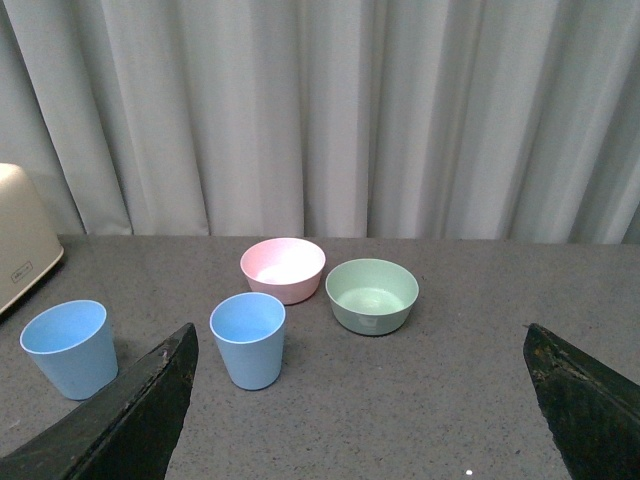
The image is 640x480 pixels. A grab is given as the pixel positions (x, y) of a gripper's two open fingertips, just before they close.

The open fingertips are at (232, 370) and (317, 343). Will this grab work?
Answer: No

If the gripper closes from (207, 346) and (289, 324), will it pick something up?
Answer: Yes

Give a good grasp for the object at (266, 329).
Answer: [[207, 343], [292, 329]]

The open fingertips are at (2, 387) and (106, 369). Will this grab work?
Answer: No

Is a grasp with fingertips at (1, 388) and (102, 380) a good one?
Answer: No

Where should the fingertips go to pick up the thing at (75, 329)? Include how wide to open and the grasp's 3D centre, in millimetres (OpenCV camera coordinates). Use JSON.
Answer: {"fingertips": [[21, 365], [119, 324]], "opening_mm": 90, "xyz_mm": [-252, 101, 403]}

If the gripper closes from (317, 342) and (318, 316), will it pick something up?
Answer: No

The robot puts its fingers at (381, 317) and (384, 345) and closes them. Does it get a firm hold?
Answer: Yes

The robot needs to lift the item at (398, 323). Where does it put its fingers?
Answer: [[328, 310], [370, 343]]

